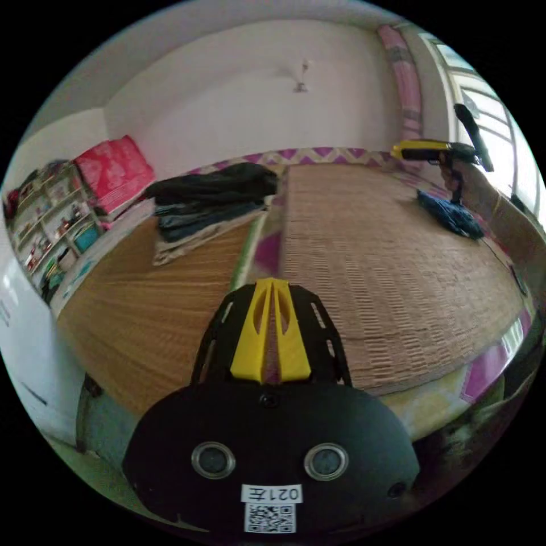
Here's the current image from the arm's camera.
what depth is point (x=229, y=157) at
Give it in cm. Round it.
147 centimetres.

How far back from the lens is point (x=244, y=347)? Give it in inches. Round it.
3 inches.

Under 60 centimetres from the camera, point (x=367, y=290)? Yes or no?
Yes.

